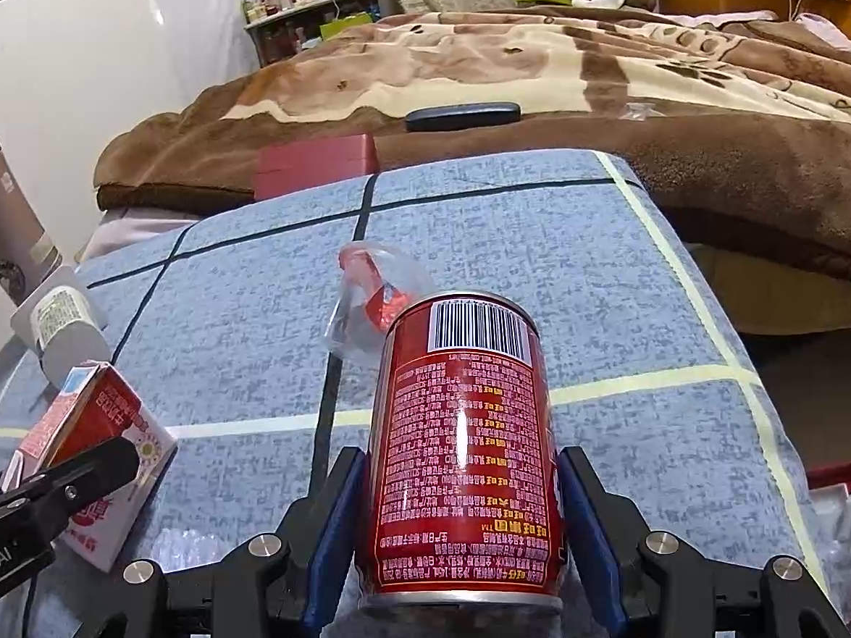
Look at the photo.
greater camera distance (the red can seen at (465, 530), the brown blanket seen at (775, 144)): The brown blanket.
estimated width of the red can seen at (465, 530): 4.3 cm.
